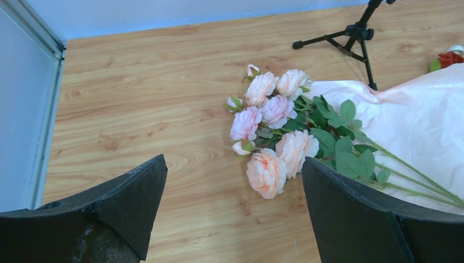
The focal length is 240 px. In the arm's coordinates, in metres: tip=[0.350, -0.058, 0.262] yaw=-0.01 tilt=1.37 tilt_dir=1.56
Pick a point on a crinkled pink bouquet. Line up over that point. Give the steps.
Crinkled pink bouquet: at (290, 128)
Spot straight below the gripper: (238, 217)
Error right in the image: about 0.088 m
Error up in the image: about 0.134 m
Image right, in the arm's axes = (cos(yaw), sin(yaw)) = (cos(-0.01), sin(-0.01)) = (1.000, -0.010)
Image up, in the arm's axes = (-sin(yaw), cos(yaw)) = (0.010, 1.000)
Move = error right * image right + error up * image up = 0.088 * (1.000, -0.010) + 0.134 * (0.010, 1.000) = (0.089, 0.133) m
Target = tip + move = (0.350, -0.058) + (0.089, 0.133) = (0.439, 0.075) m
Distance to move = sqrt(0.089^2 + 0.133^2) = 0.160 m
Lined up to begin with (within 0.02 m)? 0.160 >= 0.02, so no
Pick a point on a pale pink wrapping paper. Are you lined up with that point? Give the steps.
Pale pink wrapping paper: at (411, 114)
Spot straight below the gripper: (238, 217)
Error right in the image: about 0.331 m
Error up in the image: about 0.184 m
Image right, in the arm's axes = (cos(yaw), sin(yaw)) = (cos(-0.01), sin(-0.01)) = (1.000, -0.010)
Image up, in the arm's axes = (-sin(yaw), cos(yaw)) = (0.010, 1.000)
Move = error right * image right + error up * image up = 0.331 * (1.000, -0.010) + 0.184 * (0.010, 1.000) = (0.333, 0.181) m
Target = tip + move = (0.350, -0.058) + (0.333, 0.181) = (0.683, 0.123) m
Distance to move = sqrt(0.333^2 + 0.181^2) = 0.379 m
Lined up (within 0.02 m)? 0.379 >= 0.02, so no
